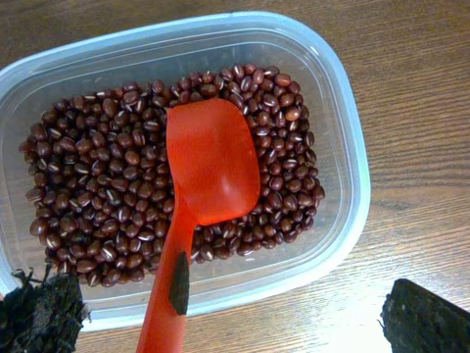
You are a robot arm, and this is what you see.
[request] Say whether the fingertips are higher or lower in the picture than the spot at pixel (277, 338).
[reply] Higher
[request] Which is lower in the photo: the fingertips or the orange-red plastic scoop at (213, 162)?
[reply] The fingertips
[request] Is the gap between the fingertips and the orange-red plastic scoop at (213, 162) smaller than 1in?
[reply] No
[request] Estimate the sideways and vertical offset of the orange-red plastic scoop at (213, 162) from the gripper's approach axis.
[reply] Left: 0.4in and up: 0.8in
